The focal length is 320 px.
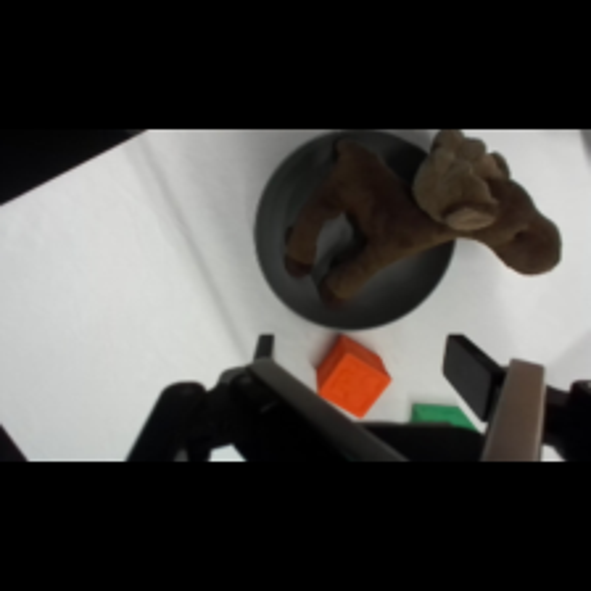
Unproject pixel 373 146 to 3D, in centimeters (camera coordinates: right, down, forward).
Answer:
(6.7, -13.4, 27.9)

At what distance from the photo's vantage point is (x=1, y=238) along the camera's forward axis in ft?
1.126

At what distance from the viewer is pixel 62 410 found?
1.291ft

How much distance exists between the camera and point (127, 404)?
1.281 ft

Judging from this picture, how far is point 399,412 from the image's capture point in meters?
0.382

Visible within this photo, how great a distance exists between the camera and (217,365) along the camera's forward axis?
375mm

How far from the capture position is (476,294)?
1.127 ft

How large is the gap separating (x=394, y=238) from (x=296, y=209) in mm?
114

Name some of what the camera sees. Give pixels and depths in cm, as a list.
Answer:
- orange block [352, 375]: 31.9 cm

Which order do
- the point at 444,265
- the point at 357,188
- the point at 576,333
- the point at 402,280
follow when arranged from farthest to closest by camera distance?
the point at 576,333 → the point at 402,280 → the point at 444,265 → the point at 357,188

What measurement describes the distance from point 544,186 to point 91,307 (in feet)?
1.624

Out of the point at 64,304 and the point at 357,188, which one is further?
the point at 64,304

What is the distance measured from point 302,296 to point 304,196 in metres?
0.098

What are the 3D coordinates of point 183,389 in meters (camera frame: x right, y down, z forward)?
(-0.036, 0.029, 0.102)

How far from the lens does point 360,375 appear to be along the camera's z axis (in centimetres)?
31.9

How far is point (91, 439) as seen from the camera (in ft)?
1.322

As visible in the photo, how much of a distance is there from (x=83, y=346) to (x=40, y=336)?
0.161 feet

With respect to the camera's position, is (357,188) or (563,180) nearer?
(357,188)
